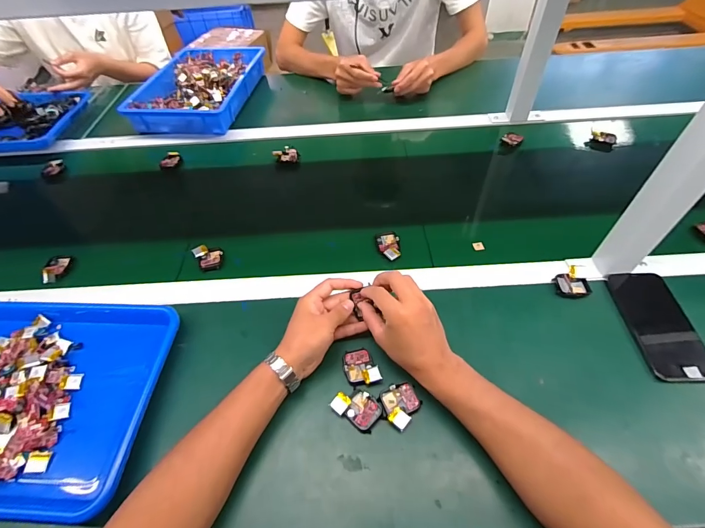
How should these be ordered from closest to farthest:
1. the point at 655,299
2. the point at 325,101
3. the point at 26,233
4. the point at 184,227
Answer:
the point at 655,299
the point at 325,101
the point at 184,227
the point at 26,233

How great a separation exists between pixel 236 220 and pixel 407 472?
1.165 m

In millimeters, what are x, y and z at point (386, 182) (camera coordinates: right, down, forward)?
(115, -274, 1228)

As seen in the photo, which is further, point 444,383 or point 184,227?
point 184,227

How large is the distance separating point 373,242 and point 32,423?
49.8cm

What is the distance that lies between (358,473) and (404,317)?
180 mm

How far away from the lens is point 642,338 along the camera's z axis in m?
0.467

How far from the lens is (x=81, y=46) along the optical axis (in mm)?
985

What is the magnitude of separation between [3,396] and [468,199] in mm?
1170

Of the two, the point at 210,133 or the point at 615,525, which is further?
the point at 210,133

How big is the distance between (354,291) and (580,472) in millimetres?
296

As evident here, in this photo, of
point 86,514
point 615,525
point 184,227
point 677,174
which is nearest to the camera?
point 615,525

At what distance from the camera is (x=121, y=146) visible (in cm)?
81.5

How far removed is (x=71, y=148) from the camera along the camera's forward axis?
0.800 metres

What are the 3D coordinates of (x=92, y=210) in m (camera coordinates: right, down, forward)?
(-1.357, -0.278, 1.898)

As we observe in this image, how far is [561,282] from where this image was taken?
525 mm

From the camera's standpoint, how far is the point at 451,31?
108.4 centimetres

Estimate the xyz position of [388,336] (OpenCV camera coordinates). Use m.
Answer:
(0.041, 0.084, 0.417)

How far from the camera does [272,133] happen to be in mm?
810

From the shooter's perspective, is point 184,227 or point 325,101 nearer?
point 325,101

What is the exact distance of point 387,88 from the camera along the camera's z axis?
33.48 inches

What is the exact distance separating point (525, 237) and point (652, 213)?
0.527 ft

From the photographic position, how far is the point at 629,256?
1.642ft
